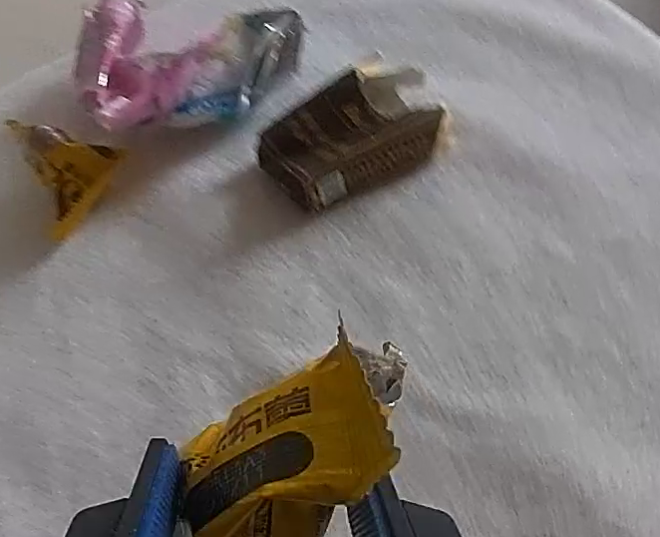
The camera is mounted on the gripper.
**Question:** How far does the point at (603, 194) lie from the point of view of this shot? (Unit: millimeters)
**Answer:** Roughly 261 mm.

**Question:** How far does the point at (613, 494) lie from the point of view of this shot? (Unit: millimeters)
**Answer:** Roughly 188 mm.

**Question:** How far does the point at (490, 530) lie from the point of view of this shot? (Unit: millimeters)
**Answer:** Roughly 187 mm.

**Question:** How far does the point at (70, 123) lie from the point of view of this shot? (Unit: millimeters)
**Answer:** Roughly 333 mm.

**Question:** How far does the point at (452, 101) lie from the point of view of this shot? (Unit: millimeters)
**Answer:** Roughly 304 mm.

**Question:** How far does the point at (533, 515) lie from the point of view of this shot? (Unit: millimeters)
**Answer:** Roughly 188 mm.

